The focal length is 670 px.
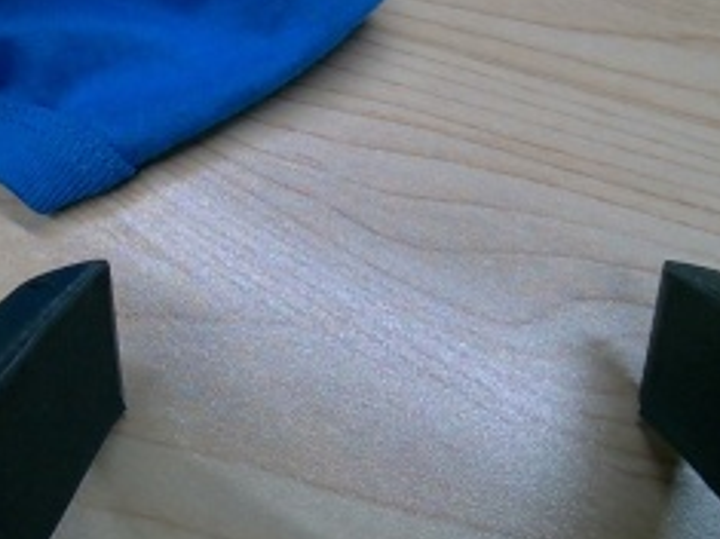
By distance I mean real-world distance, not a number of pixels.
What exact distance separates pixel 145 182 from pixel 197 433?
0.05m

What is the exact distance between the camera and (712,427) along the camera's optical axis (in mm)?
77

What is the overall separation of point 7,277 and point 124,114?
34mm

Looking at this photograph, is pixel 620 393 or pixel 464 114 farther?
pixel 464 114

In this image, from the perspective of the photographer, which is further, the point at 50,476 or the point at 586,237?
the point at 586,237

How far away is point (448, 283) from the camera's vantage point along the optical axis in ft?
0.37

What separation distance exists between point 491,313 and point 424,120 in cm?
4.1

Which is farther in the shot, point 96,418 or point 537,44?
point 537,44

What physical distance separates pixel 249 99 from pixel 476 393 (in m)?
0.07

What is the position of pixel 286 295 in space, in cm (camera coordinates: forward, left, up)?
(10.9, 1.2, -0.4)

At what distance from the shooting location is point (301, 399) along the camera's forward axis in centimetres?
10.2

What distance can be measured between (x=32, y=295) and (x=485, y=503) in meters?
0.07

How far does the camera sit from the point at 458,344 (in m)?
0.11

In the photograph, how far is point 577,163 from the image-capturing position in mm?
124

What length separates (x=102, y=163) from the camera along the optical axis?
0.11m

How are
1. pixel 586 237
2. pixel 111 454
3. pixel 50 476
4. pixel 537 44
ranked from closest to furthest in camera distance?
pixel 50 476, pixel 111 454, pixel 586 237, pixel 537 44

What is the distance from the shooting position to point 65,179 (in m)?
0.11

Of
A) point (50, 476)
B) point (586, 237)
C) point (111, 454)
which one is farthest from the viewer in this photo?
point (586, 237)

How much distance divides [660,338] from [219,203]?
0.07m

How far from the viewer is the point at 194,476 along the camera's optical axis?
3.76 inches

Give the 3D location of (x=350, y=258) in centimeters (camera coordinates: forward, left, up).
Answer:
(11.3, 0.2, 0.2)

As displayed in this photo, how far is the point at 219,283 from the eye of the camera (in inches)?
4.30

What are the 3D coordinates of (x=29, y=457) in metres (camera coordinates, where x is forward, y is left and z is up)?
(0.064, 0.033, -0.019)
